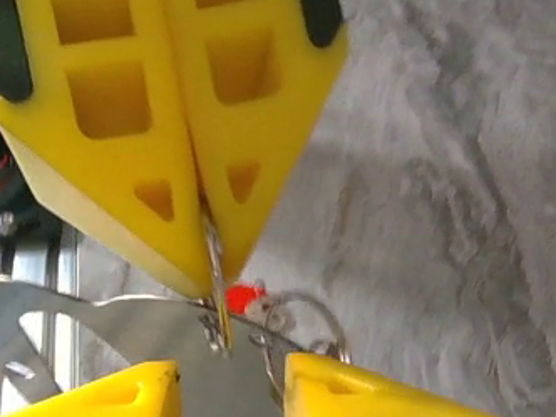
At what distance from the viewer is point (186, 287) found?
95 millimetres

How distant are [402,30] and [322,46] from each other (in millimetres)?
598

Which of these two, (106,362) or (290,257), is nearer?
(106,362)

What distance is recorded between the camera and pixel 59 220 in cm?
45.2

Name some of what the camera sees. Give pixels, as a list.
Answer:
- keyring [221, 310]

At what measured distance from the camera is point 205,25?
0.288 ft

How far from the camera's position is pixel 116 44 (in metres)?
0.085

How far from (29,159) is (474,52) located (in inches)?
24.57

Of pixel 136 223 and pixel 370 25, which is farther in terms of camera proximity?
pixel 370 25

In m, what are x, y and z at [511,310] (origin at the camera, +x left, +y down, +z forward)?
(-0.159, 0.069, 0.469)

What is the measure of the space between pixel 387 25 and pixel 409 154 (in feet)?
0.583

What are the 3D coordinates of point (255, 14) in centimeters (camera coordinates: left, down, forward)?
(0.3, -2.7, 9.0)

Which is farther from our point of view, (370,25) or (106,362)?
(370,25)

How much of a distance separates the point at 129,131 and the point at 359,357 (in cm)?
35.6

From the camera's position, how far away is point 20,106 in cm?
8.2

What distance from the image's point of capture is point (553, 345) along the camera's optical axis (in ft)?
1.496

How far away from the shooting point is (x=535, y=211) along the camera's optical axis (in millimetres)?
528

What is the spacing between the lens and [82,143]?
0.277ft
